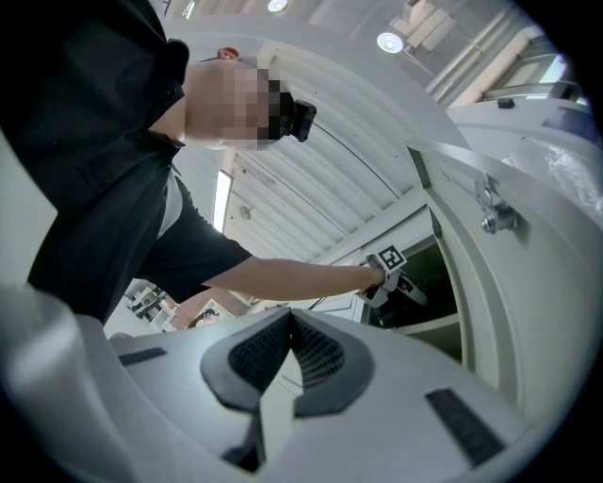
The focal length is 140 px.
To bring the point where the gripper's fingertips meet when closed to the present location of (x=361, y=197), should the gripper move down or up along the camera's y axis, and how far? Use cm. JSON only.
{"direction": "up", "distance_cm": 49.9}

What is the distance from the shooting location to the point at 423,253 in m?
0.338

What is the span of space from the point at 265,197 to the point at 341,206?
1011 mm

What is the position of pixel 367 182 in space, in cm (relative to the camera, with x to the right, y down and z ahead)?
(69.1, -56.5, 123.5)

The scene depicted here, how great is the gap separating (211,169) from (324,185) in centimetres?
165.8

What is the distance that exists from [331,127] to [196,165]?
2.079 m

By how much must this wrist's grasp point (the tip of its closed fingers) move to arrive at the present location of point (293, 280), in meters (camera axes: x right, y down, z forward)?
(0.001, 0.028, 0.180)

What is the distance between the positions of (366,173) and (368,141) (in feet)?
0.929

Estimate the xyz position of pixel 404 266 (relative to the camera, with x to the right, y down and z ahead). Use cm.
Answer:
(35.2, 8.2, 39.5)

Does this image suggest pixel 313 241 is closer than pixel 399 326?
No

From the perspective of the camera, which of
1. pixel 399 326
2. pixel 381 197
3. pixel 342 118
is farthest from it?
pixel 381 197

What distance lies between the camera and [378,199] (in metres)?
1.287

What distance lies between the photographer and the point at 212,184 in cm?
198.5

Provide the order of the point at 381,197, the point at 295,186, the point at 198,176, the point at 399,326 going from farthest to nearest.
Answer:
the point at 198,176
the point at 295,186
the point at 381,197
the point at 399,326

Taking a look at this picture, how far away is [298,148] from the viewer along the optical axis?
1305 millimetres

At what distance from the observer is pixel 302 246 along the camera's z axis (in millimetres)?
2163

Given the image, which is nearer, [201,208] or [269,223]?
[269,223]

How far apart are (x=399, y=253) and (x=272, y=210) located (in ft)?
5.935

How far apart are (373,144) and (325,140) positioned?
1.427 ft

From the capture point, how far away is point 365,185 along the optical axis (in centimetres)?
126.2

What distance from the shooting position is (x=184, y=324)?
117.64 inches

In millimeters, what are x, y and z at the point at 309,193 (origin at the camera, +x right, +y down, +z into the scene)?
(151, -540, 1577)

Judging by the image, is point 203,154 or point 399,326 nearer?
point 399,326

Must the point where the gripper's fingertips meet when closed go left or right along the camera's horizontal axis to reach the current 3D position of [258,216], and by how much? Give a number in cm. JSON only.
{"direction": "left", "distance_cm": 57.6}

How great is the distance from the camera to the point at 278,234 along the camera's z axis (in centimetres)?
221.8

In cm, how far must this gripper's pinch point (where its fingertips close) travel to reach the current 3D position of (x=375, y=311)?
39.5

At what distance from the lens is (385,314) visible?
32.7 cm
